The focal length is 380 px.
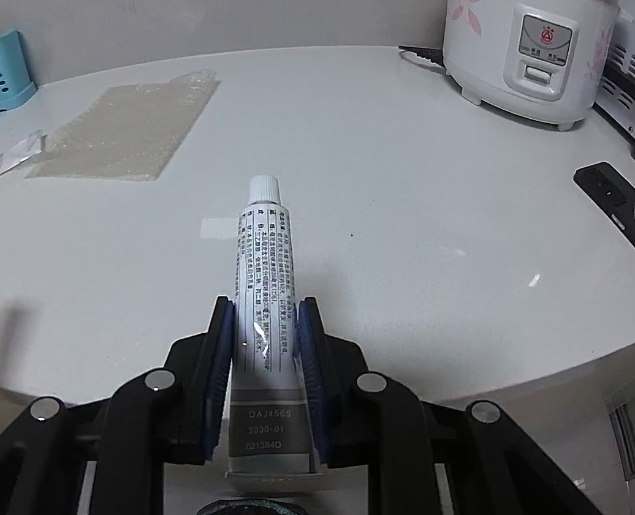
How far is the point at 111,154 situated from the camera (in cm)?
34.1

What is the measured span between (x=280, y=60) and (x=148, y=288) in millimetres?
415

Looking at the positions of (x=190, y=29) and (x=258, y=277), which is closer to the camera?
(x=258, y=277)

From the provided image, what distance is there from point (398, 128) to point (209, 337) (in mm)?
338

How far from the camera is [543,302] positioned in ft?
0.768

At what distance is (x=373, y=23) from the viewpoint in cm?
51.9

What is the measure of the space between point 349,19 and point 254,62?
0.564 ft

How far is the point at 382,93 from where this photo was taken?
0.431 metres

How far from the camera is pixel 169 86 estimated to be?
0.438 meters

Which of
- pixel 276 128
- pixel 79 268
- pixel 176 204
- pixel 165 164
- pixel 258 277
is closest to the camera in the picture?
pixel 258 277

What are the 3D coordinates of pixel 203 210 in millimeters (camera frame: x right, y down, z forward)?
(-91, -37, 290)

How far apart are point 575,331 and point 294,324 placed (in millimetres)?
216

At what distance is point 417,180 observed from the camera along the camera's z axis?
1.043ft

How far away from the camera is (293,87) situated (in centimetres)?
44.0

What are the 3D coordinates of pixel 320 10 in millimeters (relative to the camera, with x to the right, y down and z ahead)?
(16, -380, 495)

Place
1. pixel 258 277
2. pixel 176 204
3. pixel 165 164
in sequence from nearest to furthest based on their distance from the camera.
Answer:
1. pixel 258 277
2. pixel 176 204
3. pixel 165 164

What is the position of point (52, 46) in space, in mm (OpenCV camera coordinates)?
(-453, -361, 458)

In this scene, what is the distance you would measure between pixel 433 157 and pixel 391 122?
71 mm

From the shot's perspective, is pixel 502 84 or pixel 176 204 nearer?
pixel 176 204

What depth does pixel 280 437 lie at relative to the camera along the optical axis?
101 millimetres

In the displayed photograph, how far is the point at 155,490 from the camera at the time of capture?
53 millimetres

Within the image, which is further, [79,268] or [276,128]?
[276,128]

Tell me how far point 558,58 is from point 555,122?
0.091 m
